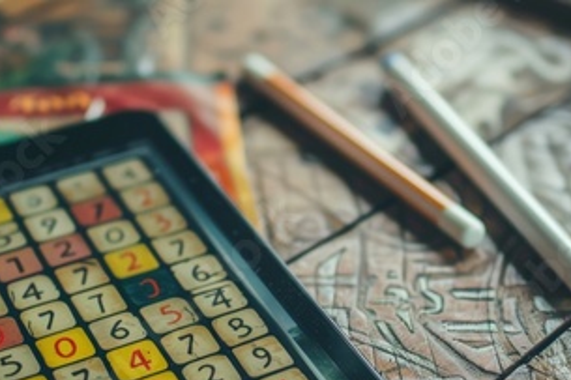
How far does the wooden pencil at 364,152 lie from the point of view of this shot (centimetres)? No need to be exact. 63 centimeters
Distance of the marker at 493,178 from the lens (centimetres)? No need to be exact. 62 centimeters
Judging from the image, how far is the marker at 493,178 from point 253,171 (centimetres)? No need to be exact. 10 centimeters
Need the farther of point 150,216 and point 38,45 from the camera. point 38,45
